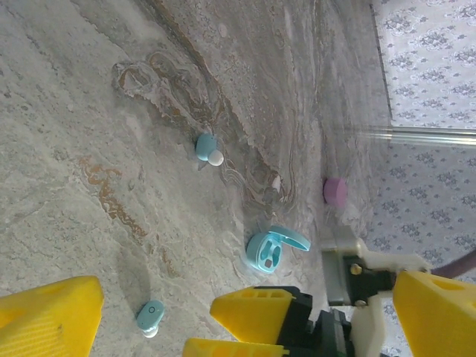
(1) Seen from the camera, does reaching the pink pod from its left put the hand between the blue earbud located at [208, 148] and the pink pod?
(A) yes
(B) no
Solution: (A)
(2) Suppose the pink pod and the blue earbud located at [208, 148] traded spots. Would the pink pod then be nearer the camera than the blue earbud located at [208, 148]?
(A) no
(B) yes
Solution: (B)
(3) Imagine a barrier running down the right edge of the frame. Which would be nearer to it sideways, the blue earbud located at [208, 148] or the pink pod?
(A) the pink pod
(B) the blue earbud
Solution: (A)
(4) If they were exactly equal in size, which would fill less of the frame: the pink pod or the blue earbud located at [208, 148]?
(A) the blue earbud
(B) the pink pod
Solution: (B)
